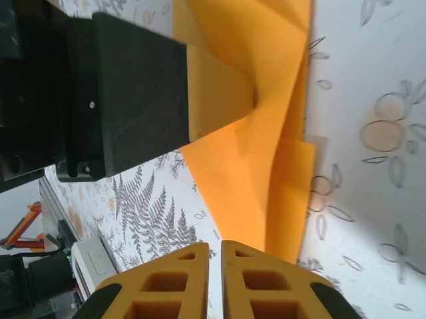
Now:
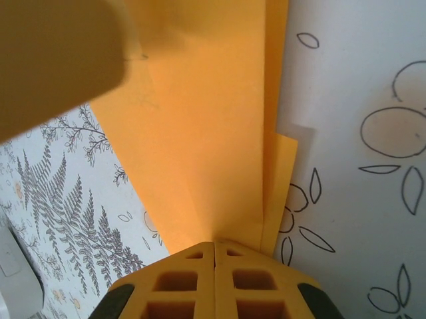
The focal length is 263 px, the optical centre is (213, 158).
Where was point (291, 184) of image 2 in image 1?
[318, 175]
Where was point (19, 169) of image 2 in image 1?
[114, 187]
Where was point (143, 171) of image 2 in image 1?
[216, 177]
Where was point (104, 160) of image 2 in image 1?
[186, 173]
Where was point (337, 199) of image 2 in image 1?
[350, 183]
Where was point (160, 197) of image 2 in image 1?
[228, 195]
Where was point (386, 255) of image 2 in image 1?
[386, 219]
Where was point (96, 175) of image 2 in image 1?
[178, 185]
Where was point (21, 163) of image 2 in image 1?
[116, 182]
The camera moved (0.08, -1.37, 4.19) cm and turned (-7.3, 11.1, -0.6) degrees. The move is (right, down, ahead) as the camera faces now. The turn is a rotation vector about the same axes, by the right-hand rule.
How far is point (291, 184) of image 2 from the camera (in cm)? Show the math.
In image 1: (318, 175)
Lens distortion: small
Corrected for the turn = (318, 175) rotated by (7.3, -11.1, 0.6) degrees = (262, 142)
Disparity in y = 142 - 184 = -42 px
Pixels from centre = 142 - 158 = -16 px
Depth = (focal length × move down - pixels from centre × move ahead) / disparity = (263 × (-1.37) - (-16) × 4.19) / (-42) = (-360.31 - (-67.04)) / (-42) = -293.27 / (-42) = 7.0 cm
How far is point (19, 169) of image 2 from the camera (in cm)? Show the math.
In image 1: (114, 187)
Lens distortion: small
Corrected for the turn = (114, 187) rotated by (7.3, -11.1, 0.6) degrees = (51, 153)
Disparity in x = 51 - 19 = 32 px
Pixels from centre = 51 - 213 = -162 px
Depth = (focal length × move right - pixels from centre × move ahead) / disparity = (263 × 0.08 - (-162) × 4.19) / 32 = (21.04 - (-678.78)) / 32 = 699.82 / 32 = 21.9 cm
